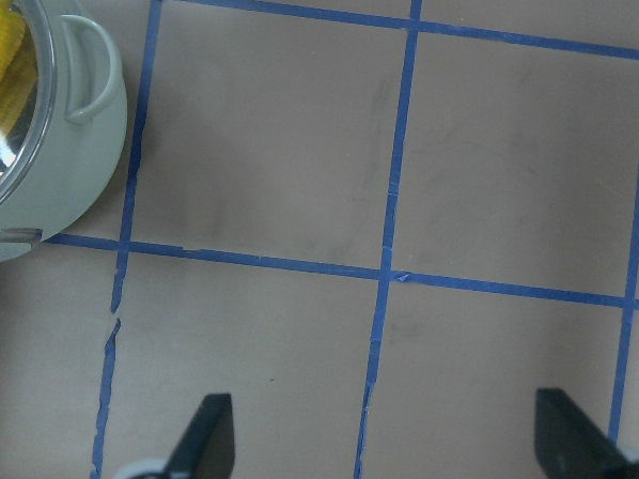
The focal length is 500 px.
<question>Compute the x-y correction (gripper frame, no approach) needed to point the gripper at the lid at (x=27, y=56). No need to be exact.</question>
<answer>Left 28 centimetres and up 17 centimetres</answer>
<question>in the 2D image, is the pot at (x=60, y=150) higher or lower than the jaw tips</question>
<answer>Higher</answer>
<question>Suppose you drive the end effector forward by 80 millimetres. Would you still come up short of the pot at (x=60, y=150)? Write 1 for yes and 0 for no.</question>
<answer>1</answer>
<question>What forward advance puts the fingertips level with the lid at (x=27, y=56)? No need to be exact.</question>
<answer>About 27 centimetres</answer>
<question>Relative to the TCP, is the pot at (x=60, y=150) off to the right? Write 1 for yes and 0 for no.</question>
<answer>0</answer>
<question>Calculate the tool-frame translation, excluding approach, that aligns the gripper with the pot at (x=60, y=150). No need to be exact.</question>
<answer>Left 21 centimetres and up 9 centimetres</answer>
